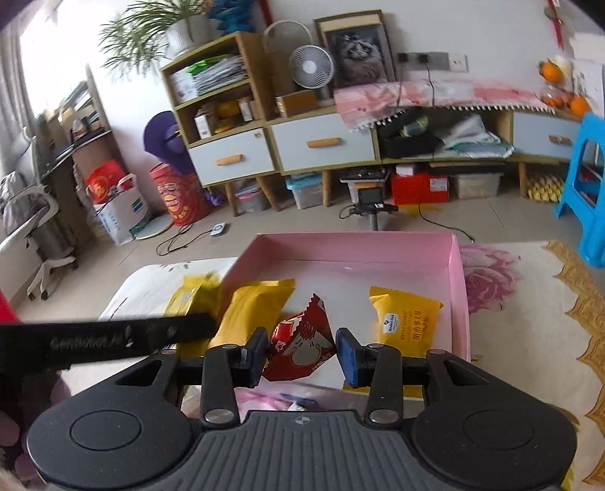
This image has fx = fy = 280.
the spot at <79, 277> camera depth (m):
1.373
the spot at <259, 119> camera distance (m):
1.059
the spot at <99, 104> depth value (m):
1.234
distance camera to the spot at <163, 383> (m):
0.066
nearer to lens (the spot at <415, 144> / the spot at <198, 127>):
spot at <415, 144>
